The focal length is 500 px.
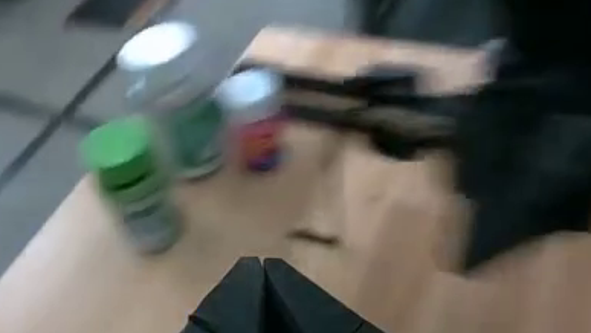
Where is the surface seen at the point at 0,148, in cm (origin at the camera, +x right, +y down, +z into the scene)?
(-120.4, -7.6, 187.9)

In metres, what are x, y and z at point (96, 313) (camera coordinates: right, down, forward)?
(-0.141, 0.105, 0.330)

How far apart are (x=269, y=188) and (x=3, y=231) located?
5.218 ft

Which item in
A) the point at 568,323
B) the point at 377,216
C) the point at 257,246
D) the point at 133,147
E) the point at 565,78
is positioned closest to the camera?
the point at 565,78

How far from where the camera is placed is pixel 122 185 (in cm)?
30.4

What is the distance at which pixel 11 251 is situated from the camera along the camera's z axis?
5.074 feet

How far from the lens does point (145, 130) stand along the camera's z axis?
1.010 ft

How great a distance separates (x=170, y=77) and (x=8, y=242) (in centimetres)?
156.8

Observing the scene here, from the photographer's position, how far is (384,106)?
637mm

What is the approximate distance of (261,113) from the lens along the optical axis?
14.02 inches

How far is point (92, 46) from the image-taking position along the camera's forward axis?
2.29 meters

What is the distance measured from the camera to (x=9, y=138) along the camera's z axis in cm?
191.6

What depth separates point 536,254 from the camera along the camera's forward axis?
1.646 feet

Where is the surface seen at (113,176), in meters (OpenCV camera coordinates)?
(-0.114, 0.006, 0.298)

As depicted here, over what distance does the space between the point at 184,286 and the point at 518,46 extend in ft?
0.81

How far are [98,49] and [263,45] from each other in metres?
1.78

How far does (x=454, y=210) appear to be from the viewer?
1.783ft

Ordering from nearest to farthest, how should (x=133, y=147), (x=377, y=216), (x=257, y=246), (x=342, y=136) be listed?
(x=133, y=147) < (x=257, y=246) < (x=377, y=216) < (x=342, y=136)

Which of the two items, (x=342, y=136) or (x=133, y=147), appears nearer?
(x=133, y=147)

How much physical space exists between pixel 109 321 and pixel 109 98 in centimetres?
187.3

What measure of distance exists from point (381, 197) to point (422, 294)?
0.12 m

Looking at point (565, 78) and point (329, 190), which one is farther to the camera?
point (329, 190)

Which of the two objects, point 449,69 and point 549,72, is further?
point 449,69
